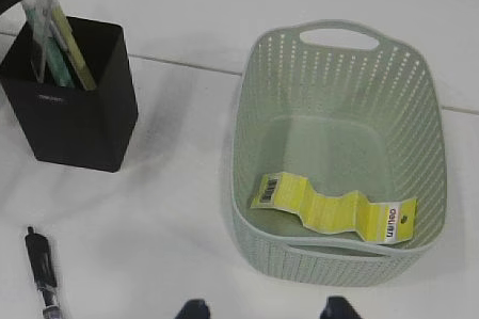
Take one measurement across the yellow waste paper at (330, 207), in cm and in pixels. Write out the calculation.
True size: about 13.0 cm
Edge pixels: (258, 193), (413, 225)
Apparent size = sqrt((413 - 258)^2 + (225 - 193)^2) = 158 px
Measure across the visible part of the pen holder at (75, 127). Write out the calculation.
True size: about 9.6 cm
Edge pixels: (13, 108), (132, 85)
Apparent size = sqrt((132 - 13)^2 + (108 - 85)^2) = 121 px
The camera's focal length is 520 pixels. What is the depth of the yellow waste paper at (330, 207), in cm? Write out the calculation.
Distance from the camera = focal length * true size / apparent size = 520 * 13.0 / 158 = 42.8 cm
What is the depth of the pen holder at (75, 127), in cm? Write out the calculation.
Distance from the camera = focal length * true size / apparent size = 520 * 9.6 / 121 = 41.3 cm
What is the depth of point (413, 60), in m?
0.45
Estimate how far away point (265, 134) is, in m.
0.49
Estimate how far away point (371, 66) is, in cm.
47.0
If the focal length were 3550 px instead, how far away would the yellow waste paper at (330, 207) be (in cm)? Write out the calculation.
Distance from the camera = focal length * true size / apparent size = 3550 * 13.0 / 158 = 292.1 cm
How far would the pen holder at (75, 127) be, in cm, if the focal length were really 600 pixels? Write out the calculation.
Distance from the camera = focal length * true size / apparent size = 600 * 9.6 / 121 = 47.6 cm
